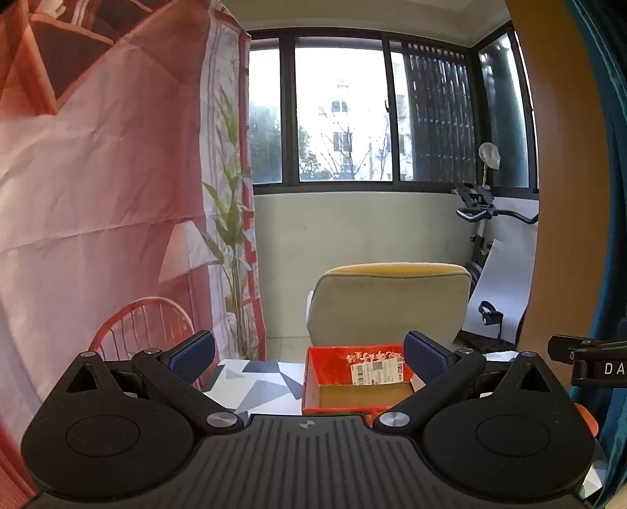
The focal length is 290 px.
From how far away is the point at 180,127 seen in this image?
1.933 feet

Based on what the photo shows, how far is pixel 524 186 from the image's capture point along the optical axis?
149.9cm

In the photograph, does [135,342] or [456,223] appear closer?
[135,342]

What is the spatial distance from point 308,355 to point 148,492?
2.077 feet

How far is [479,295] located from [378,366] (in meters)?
1.009

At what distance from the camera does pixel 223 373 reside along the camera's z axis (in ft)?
2.507

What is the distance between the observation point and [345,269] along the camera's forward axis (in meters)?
0.680

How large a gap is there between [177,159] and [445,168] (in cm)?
195.4

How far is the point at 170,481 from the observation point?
0.038 m

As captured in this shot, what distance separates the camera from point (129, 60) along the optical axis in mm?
373

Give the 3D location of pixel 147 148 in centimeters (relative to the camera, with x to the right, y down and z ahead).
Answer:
(-31.9, -23.0, 48.5)

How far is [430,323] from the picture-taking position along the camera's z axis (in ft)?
2.391

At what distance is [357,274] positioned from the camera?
0.665m

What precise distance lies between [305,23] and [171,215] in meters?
1.971

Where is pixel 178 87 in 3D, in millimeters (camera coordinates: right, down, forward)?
(-307, -417, 550)

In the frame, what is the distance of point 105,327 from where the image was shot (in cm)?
39.0

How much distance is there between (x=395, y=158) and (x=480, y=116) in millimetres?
848

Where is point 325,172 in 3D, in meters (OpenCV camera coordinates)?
(0.115, -0.631, 1.942)

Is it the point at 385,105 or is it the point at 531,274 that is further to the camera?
the point at 385,105

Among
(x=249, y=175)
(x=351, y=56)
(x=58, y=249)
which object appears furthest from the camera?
(x=351, y=56)

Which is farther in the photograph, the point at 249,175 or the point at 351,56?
the point at 351,56

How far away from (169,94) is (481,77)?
7.725 feet

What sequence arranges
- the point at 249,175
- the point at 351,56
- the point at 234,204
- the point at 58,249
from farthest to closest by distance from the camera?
the point at 351,56, the point at 249,175, the point at 234,204, the point at 58,249
